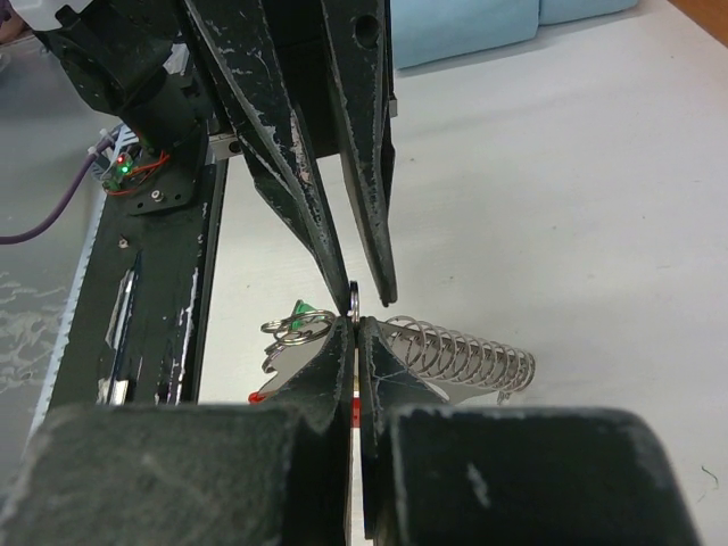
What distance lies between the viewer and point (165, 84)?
39.7 centimetres

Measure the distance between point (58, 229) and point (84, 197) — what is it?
4.1 cm

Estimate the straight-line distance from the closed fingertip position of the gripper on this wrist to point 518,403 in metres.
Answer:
0.161

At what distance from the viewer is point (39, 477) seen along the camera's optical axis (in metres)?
0.031

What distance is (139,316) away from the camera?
363mm

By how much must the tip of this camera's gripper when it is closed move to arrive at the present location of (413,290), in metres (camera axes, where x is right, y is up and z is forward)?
(0.037, 0.005, 0.167)

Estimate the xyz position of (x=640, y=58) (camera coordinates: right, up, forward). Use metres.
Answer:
(0.229, 0.178, 0.363)

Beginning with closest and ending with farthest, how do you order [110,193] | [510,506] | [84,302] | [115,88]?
[510,506] → [115,88] → [84,302] → [110,193]

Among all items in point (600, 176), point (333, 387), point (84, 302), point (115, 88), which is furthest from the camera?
point (84, 302)

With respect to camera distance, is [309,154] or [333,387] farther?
[309,154]

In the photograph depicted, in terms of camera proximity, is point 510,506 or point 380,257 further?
point 380,257

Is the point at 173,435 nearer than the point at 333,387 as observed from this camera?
Yes

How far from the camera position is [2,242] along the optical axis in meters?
0.449

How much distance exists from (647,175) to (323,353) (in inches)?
12.11

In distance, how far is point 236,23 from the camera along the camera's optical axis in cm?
12.0

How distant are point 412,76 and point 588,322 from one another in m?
0.276

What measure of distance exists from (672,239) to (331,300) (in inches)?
9.20

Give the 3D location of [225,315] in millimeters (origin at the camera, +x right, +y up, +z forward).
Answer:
(-108, -32, 346)

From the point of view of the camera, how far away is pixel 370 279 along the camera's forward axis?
0.329m

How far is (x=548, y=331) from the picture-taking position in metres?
0.280

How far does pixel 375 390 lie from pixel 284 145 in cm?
7.8

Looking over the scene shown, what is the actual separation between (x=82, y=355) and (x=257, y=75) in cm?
32.8

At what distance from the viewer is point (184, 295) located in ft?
1.189

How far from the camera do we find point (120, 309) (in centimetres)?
36.8

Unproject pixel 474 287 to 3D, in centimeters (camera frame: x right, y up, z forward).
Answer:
(7.6, -0.9, 30.6)

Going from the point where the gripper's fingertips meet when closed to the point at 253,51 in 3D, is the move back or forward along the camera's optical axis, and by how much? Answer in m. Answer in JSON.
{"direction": "back", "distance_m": 0.027}

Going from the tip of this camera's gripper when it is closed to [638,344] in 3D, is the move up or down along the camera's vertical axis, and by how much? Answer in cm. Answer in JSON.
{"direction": "down", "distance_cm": 2.5}
